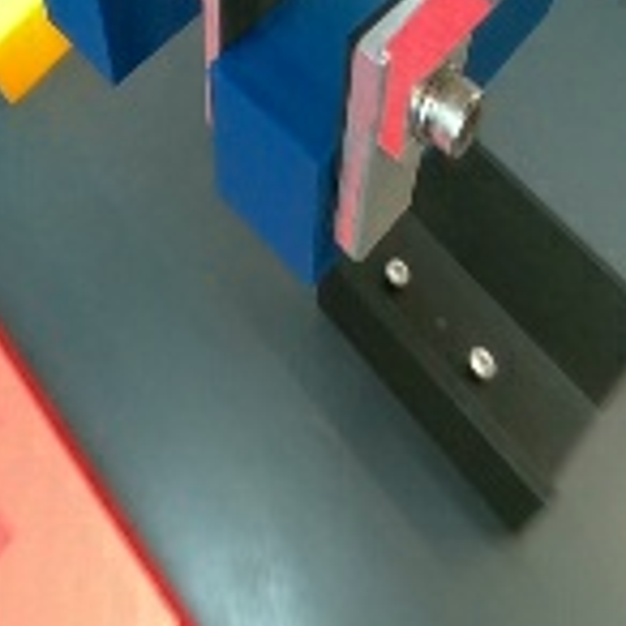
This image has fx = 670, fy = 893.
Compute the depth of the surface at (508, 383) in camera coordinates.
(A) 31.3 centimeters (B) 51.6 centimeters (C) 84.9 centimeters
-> (A)
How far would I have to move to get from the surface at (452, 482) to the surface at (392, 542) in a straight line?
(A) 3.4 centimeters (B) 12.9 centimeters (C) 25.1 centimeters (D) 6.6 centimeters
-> (A)
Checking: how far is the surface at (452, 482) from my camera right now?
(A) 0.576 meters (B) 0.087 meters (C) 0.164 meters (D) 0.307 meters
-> (D)
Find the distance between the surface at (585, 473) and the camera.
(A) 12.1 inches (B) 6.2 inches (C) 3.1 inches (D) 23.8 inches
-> (A)
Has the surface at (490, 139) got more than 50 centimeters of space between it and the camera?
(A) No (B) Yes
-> (A)
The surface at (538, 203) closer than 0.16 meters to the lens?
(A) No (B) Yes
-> (A)
